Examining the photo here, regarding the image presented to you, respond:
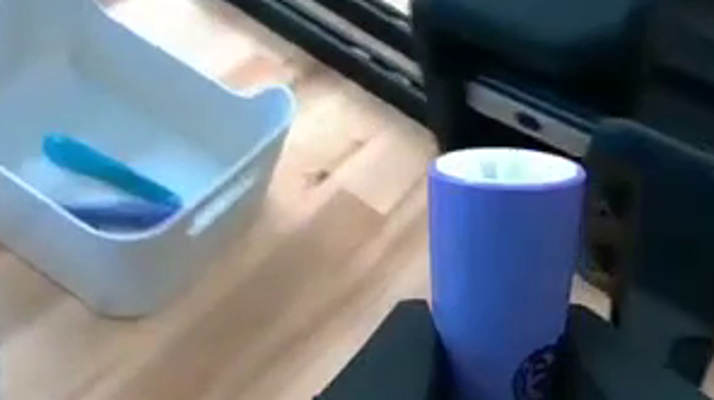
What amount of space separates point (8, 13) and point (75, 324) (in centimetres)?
19.5

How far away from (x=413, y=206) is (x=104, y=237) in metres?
0.213

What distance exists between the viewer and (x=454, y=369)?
3.56 inches

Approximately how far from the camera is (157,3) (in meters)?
0.585

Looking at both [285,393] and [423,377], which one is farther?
[285,393]

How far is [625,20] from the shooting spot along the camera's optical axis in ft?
0.408

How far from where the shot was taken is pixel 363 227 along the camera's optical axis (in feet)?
1.593

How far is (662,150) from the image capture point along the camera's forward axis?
0.113 metres

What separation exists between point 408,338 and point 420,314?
0.034ft

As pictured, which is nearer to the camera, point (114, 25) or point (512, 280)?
point (512, 280)

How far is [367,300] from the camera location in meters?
0.452

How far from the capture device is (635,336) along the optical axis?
0.118 metres

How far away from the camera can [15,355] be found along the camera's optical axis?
15.51 inches

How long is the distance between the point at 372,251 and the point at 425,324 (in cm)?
38.0

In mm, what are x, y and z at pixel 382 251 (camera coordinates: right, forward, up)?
(16, 476, -32)

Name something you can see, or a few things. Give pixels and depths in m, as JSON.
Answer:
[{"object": "purple marker", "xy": [500, 326], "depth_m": 0.088}]

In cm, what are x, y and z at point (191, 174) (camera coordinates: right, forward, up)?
(-9.8, 48.4, 1.5)

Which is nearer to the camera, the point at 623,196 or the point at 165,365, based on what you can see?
the point at 623,196
